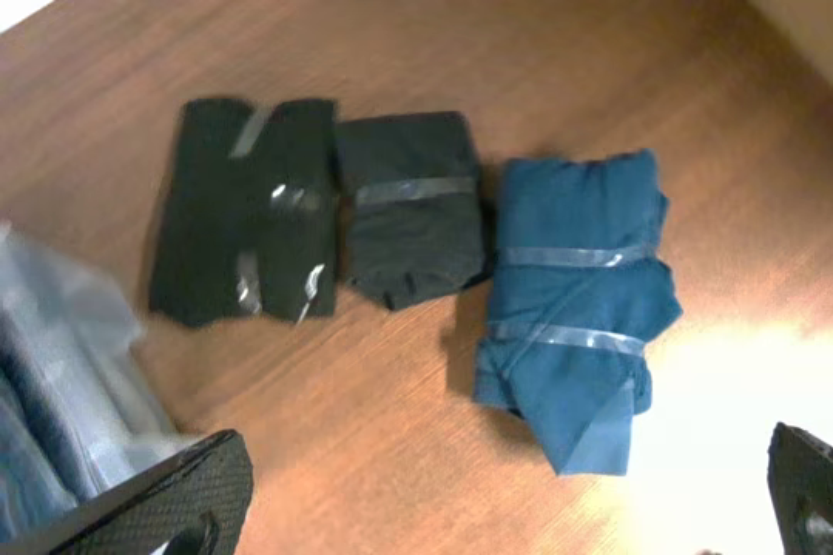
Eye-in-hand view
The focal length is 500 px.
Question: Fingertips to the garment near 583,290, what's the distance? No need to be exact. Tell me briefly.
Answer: Looks like 27 cm.

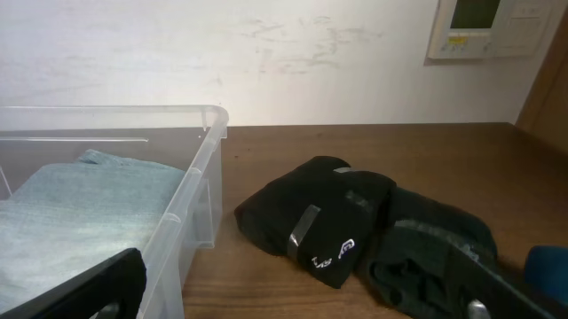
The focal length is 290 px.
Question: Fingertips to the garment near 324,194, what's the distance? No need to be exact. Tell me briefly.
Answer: Looks like 24 cm.

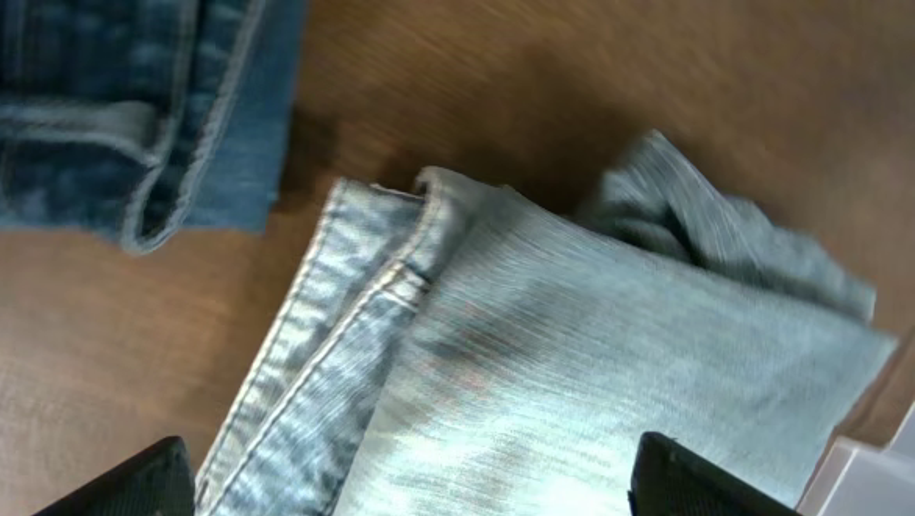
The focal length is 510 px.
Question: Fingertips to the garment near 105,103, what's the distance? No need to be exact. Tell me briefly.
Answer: Looks like 11 cm.

